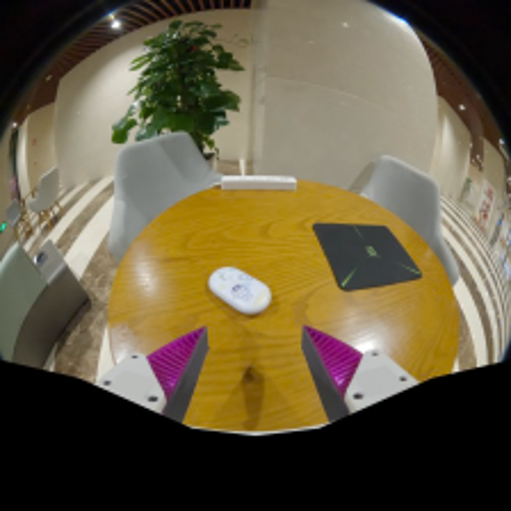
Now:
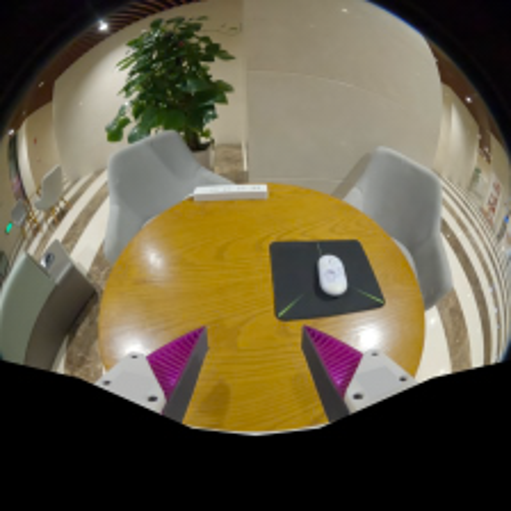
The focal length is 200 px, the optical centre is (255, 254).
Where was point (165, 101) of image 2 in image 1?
[175, 105]
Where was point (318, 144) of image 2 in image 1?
[327, 152]
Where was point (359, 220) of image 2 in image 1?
[381, 211]
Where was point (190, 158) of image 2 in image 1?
[201, 160]
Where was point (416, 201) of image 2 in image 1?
[418, 205]
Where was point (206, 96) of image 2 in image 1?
[218, 103]
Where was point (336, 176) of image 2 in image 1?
[343, 184]
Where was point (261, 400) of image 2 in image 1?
hidden
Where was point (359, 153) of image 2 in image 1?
[364, 162]
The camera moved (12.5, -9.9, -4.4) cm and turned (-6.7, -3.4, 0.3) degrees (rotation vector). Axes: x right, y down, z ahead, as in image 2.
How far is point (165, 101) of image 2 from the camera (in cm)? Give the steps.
Same point in image 1: (175, 105)
Lens distortion: too large to triangulate
Depth by eye ≈ 103.8 cm
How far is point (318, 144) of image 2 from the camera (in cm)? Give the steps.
Same point in image 1: (327, 152)
Lens distortion: too large to triangulate
Depth by eye ≈ 91.7 cm
